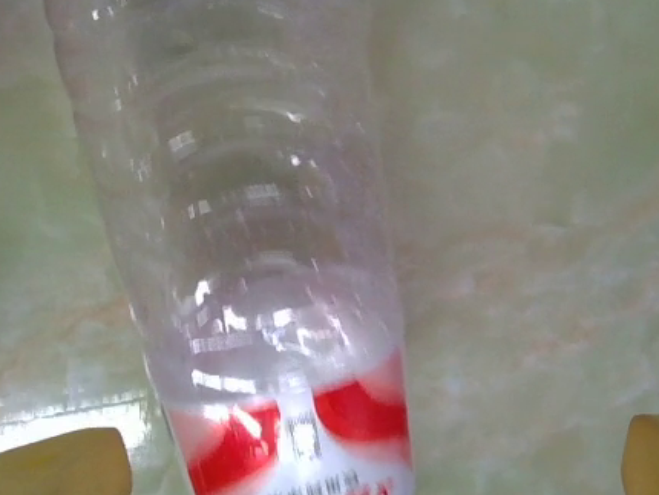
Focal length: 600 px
Prompt: When you look at this picture and think about how far things are from the camera, which would you say is nearer, the point at column 469, row 360 or the point at column 72, row 302?
Response: point at column 72, row 302

Prompt: Is the point at column 452, row 442 or is the point at column 236, row 360 the farther one from the camera?
Response: point at column 452, row 442

Prompt: Which is nearest the camera out of the point at column 152, row 29 and the point at column 359, row 158?
Response: point at column 152, row 29

Prompt: Depth reading at the point at column 420, row 273? (in cm) Roughly is fine. Leave out the unit.
Response: 20

Prompt: What is the direct line distance between the point at column 236, row 360 and the point at column 72, row 302? (in cm) Roughly is fine. Leave out the unit.
Response: 7

